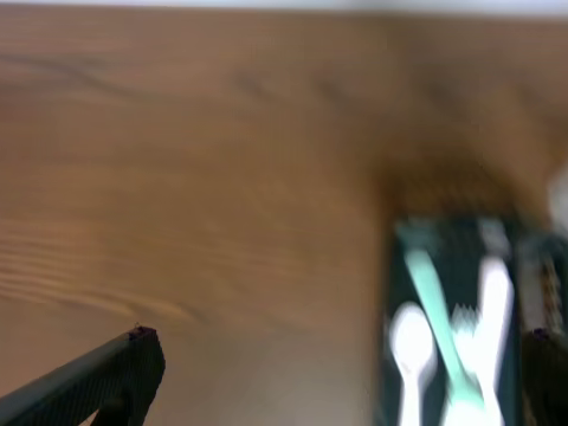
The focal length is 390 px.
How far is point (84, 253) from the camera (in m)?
0.38
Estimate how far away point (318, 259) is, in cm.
36.2
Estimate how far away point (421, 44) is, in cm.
41.4
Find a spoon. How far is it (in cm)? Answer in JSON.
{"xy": [412, 347], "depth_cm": 33.2}
